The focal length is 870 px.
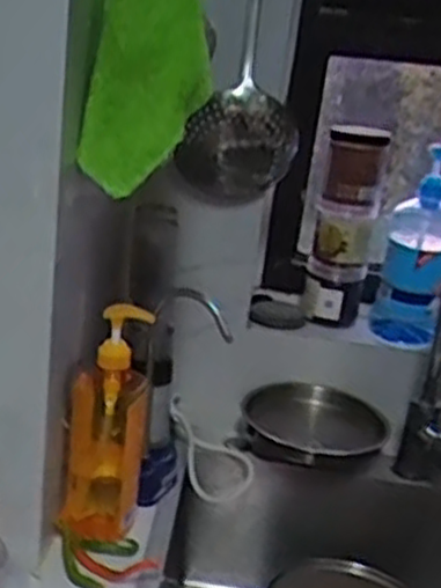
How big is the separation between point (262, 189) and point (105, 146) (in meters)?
0.426

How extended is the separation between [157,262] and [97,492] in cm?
28.4

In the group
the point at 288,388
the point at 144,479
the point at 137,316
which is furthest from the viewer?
the point at 288,388

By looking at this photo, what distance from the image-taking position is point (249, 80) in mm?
1082

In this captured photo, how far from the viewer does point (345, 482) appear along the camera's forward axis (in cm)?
118.9

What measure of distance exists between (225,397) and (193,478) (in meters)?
0.167

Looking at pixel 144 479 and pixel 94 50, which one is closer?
pixel 94 50

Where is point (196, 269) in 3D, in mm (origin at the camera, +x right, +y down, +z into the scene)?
(-35, -35, 1248)

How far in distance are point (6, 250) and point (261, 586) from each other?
2.257 ft

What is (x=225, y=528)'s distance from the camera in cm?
118.1

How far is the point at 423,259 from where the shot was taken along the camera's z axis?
50.41 inches

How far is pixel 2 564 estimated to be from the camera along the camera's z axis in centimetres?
82.6

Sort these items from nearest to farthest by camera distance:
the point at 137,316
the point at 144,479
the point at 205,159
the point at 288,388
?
the point at 137,316 → the point at 144,479 → the point at 205,159 → the point at 288,388

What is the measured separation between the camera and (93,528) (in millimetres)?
959

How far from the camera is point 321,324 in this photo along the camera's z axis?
130.5cm

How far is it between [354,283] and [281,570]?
1.416ft

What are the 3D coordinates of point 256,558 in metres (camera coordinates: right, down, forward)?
(0.050, 0.369, 1.202)

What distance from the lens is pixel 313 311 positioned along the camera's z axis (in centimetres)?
132.3

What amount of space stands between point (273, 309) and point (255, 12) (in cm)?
43.9

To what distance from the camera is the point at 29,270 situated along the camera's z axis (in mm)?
779

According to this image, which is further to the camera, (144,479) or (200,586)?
(200,586)

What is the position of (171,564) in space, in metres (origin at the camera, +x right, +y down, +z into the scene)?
(-0.068, 0.381, 1.206)

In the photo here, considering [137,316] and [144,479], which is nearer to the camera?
[137,316]
